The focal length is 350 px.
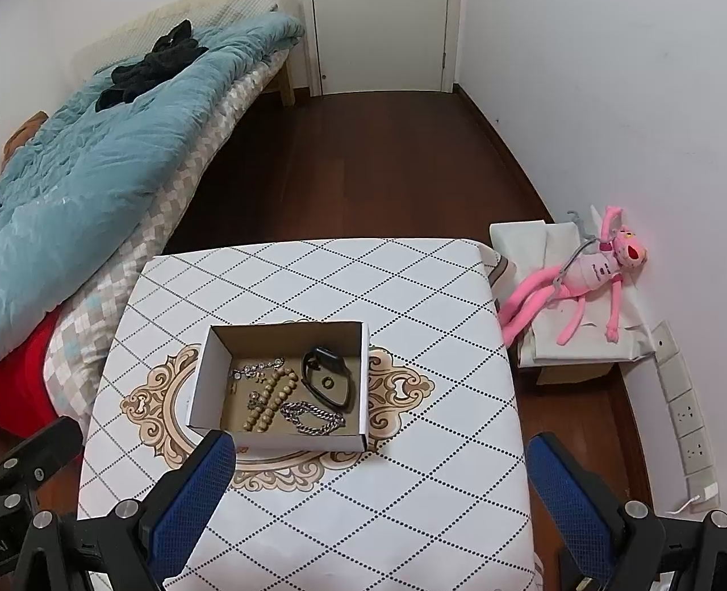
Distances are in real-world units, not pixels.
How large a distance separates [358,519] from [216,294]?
363 millimetres

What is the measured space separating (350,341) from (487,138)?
1659mm

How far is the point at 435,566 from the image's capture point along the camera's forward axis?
264 millimetres

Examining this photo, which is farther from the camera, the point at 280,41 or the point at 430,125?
the point at 430,125

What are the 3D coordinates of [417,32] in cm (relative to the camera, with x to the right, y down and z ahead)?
(30.0, -164.0, 169.9)

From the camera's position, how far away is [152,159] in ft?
1.93

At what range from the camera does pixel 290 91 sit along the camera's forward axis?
1.92 m

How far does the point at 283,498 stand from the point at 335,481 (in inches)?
2.37

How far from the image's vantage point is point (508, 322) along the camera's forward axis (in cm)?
73.5

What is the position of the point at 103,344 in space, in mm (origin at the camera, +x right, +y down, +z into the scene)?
(-440, 67, 466)

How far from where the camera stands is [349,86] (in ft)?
6.62

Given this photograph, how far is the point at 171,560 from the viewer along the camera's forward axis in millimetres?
57

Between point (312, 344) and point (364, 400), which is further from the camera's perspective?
point (312, 344)

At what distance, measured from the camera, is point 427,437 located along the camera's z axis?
351 mm

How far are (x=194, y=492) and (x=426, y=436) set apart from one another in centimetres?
31.4

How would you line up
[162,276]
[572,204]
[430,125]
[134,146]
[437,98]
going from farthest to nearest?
[437,98], [430,125], [572,204], [134,146], [162,276]

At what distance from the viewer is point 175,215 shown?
2.260 feet

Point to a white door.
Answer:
[383, 16]

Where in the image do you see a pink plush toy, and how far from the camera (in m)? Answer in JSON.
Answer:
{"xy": [582, 283], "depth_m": 0.729}
